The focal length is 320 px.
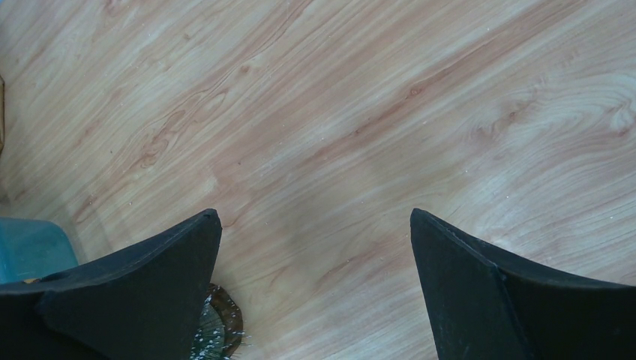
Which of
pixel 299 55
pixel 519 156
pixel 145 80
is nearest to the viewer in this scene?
pixel 519 156

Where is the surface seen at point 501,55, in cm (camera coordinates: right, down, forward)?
(13.5, -8.8, 23.0)

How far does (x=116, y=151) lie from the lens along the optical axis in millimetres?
367

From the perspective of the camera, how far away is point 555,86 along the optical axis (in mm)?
218

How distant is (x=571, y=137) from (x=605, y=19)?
7.9 centimetres

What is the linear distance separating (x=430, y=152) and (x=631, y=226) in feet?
0.430

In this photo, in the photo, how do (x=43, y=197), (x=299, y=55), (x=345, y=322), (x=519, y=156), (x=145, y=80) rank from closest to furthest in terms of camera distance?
(x=519, y=156) → (x=345, y=322) → (x=299, y=55) → (x=145, y=80) → (x=43, y=197)

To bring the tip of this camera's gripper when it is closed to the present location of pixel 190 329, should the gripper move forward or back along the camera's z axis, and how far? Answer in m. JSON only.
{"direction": "back", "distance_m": 0.036}

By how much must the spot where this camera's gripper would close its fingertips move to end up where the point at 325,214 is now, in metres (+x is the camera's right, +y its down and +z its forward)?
(0.015, 0.013, 0.126)

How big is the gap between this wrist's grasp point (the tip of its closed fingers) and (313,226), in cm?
13.2

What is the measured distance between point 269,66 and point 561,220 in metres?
0.261

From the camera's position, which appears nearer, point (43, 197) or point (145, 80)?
point (145, 80)

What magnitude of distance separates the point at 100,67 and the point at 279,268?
0.321m

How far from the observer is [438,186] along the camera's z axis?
0.244 meters

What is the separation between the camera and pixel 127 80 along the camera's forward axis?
0.363 metres

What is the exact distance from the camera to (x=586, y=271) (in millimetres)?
210

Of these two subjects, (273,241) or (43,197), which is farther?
(43,197)

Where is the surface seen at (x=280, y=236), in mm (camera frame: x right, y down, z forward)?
(-31, 53, 290)

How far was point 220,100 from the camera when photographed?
317mm

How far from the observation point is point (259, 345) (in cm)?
29.5

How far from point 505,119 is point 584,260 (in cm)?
10.7

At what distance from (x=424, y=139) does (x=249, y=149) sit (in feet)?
0.513

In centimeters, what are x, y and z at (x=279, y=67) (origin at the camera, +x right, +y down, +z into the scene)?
(-3.2, -10.2, 29.5)

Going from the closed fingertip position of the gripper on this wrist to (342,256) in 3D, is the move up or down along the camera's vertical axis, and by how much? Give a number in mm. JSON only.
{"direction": "down", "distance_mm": 47}

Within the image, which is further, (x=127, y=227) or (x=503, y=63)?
(x=127, y=227)

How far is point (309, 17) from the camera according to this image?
0.285 meters

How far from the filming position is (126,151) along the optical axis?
1.184 ft
